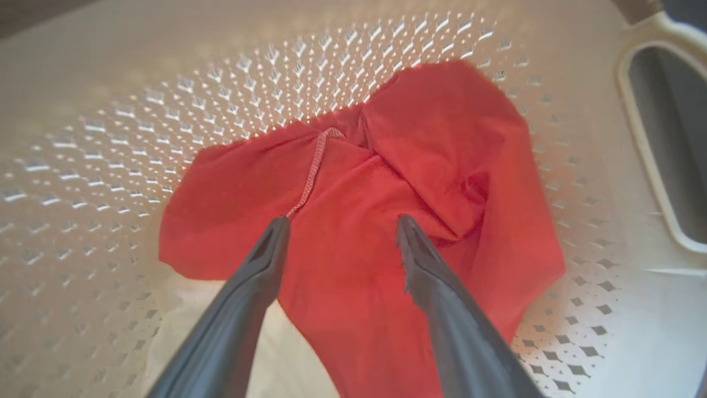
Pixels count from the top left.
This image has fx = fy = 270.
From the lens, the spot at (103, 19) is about 0.196 m away.
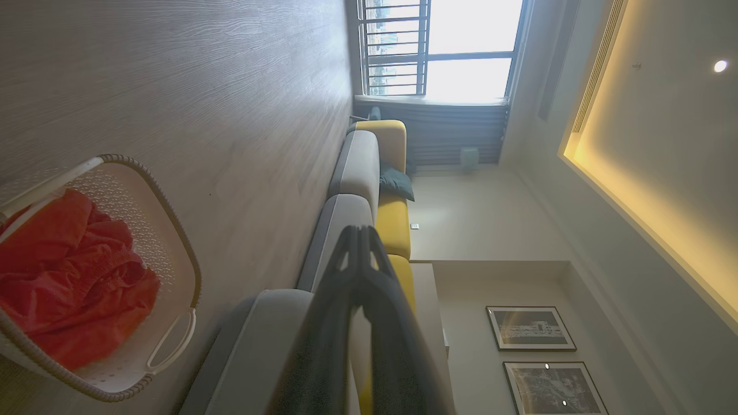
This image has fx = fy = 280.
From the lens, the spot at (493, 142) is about 4.010 m away.
